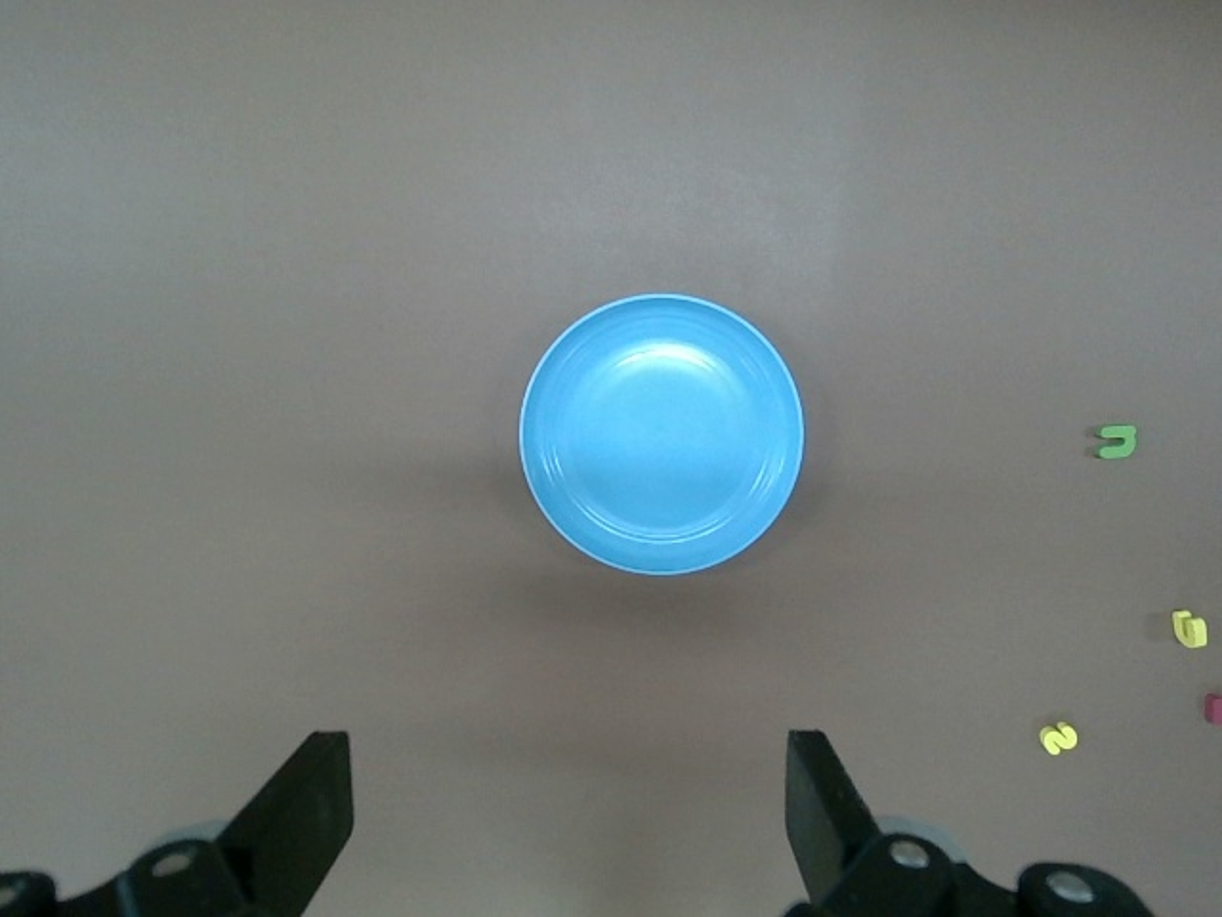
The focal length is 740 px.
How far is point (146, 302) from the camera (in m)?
0.538
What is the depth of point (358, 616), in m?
0.574
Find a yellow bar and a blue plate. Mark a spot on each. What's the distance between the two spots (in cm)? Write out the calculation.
Yellow bar: at (1190, 629), depth ≈ 53.7 cm
Blue plate: at (663, 432), depth ≈ 53.2 cm
Difference across the image ≈ 41.2 cm
Depth difference = 53.7 - 53.2 = 0.5 cm
Distance = sqrt(difference across the image^2 + depth difference^2) = sqrt(41.2^2 + 0.5^2) = 41.2 cm
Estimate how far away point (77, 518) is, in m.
0.571
